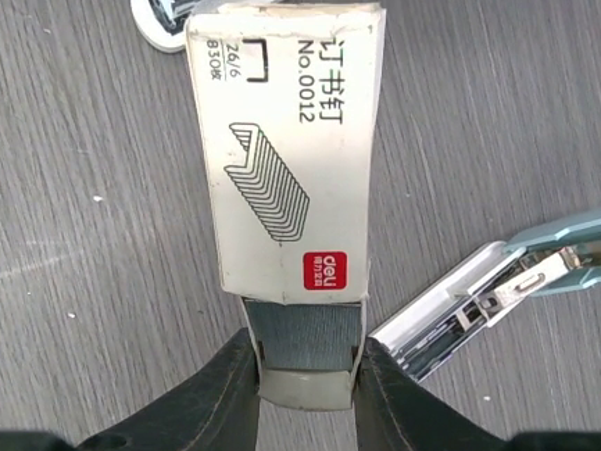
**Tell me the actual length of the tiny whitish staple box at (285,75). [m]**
I'd guess 0.054 metres.

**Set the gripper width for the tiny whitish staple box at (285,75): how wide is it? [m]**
Around 0.029 metres, I'd say.

